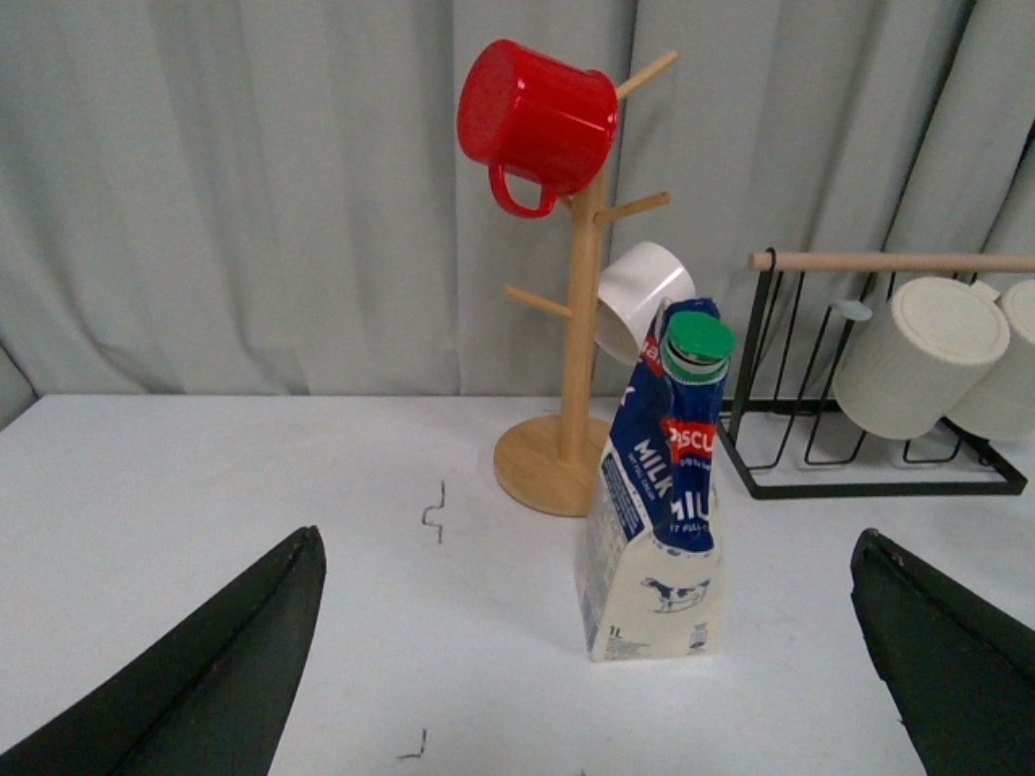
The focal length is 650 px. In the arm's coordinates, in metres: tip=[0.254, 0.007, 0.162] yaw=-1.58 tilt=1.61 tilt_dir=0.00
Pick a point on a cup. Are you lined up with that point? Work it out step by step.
Cup: pixel (940, 335)
Where the gripper would land if lowered straight down: below the picture
Error right in the picture: about 0.266 m
Error up in the picture: about 0.304 m
Picture right, in the arm's axes = (cos(yaw), sin(yaw)) = (cos(-1.58), sin(-1.58)) = (-0.009, -1.000)
Picture up, in the arm's axes = (-sin(yaw), cos(yaw)) = (1.000, -0.009)
Move = error right * picture right + error up * picture up = 0.266 * (-0.009, -1.000) + 0.304 * (1.000, -0.009) = (0.302, -0.269) m
Target = tip + move = (0.254, 0.007) + (0.302, -0.269) = (0.556, -0.262) m
Length of the move = sqrt(0.302^2 + (-0.269)^2) = 0.404 m
Lined up (within 0.02 m)? 0.404 >= 0.02, so no
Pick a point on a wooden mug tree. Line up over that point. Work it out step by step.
Wooden mug tree: pixel (547, 456)
Where the gripper would land if lowered straight down: below the picture
Error right in the picture: about 0.023 m
Error up in the picture: about 0.364 m
Picture right, in the arm's axes = (cos(yaw), sin(yaw)) = (cos(-1.58), sin(-1.58)) = (-0.009, -1.000)
Picture up, in the arm's axes = (-sin(yaw), cos(yaw)) = (1.000, -0.009)
Move = error right * picture right + error up * picture up = 0.023 * (-0.009, -1.000) + 0.364 * (1.000, -0.009) = (0.364, -0.026) m
Target = tip + move = (0.254, 0.007) + (0.364, -0.026) = (0.618, -0.019) m
Length of the move = sqrt(0.364^2 + (-0.026)^2) = 0.365 m
Lined up before moving (within 0.02 m)? 0.365 >= 0.02, so no
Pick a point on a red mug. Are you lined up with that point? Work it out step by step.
Red mug: pixel (537, 117)
Where the gripper would land if lowered straight down: below the picture
Error right in the picture: about 0.000 m
Error up in the picture: about 0.296 m
Picture right, in the arm's axes = (cos(yaw), sin(yaw)) = (cos(-1.58), sin(-1.58)) = (-0.009, -1.000)
Picture up, in the arm's axes = (-sin(yaw), cos(yaw)) = (1.000, -0.009)
Move = error right * picture right + error up * picture up = 0.000 * (-0.009, -1.000) + 0.296 * (1.000, -0.009) = (0.296, -0.003) m
Target = tip + move = (0.254, 0.007) + (0.296, -0.003) = (0.550, 0.004) m
Length of the move = sqrt(0.296^2 + (-0.003)^2) = 0.296 m
Lined up (within 0.02 m)? 0.296 >= 0.02, so no
